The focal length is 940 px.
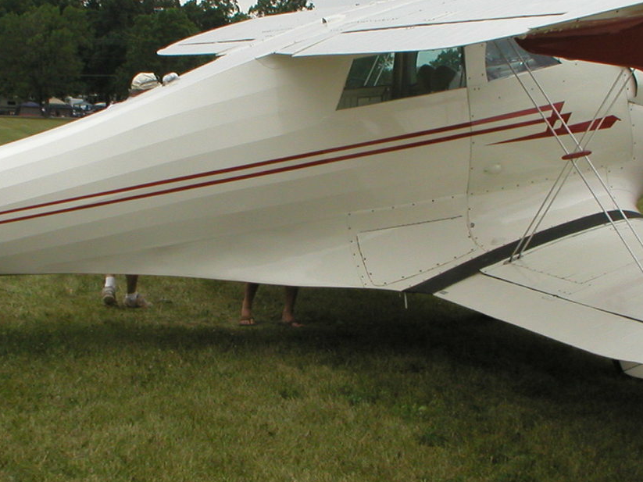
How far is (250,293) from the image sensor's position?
23.6 feet

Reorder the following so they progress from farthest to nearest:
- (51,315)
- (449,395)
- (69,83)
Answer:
(69,83) > (51,315) > (449,395)

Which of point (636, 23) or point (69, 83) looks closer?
point (636, 23)

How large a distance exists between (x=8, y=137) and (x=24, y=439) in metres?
26.6

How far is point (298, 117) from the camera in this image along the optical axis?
5.89m

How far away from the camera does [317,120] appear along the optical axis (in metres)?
5.92

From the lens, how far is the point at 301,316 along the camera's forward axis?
751cm

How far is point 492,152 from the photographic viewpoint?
6.29 m

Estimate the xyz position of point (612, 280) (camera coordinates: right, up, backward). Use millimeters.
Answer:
(1651, -222, -5467)

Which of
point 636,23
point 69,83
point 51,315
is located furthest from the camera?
point 69,83

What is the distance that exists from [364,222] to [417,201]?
0.38 m

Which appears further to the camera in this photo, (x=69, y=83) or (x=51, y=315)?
(x=69, y=83)

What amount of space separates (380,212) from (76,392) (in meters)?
2.25

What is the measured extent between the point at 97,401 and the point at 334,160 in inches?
82.4

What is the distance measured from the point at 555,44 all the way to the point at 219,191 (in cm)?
216

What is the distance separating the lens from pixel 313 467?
14.9 ft

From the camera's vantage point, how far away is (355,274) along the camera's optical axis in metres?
6.11

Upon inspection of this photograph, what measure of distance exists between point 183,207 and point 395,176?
4.57ft

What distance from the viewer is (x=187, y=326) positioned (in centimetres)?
703

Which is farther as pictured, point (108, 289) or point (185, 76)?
point (108, 289)

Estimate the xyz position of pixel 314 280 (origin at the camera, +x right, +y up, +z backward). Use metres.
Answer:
(-0.05, -0.26, -6.08)

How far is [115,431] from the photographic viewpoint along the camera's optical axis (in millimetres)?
4785

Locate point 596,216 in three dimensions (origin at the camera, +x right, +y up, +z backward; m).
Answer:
(1.80, 0.17, -6.30)
